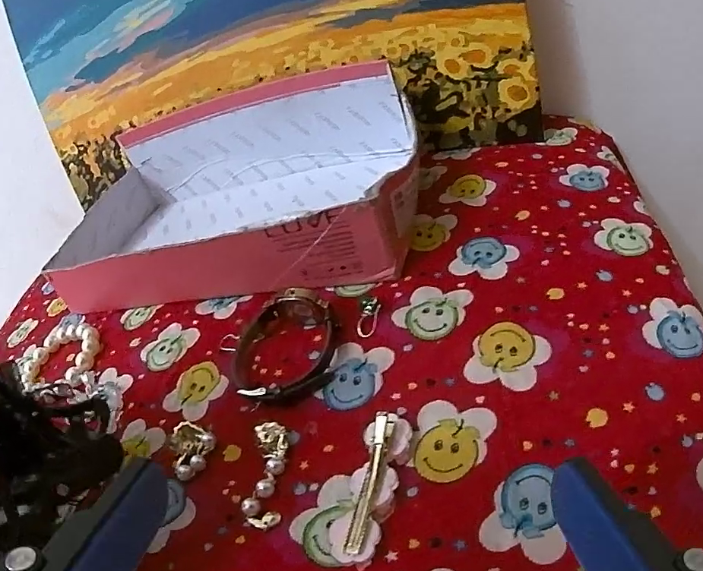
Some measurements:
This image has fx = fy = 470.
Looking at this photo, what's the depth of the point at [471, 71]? 33.0cm.
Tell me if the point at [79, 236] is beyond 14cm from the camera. Yep.
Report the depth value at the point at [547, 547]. 13.0cm.
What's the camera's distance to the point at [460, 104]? 34.8cm.
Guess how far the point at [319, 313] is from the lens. 24.5cm.
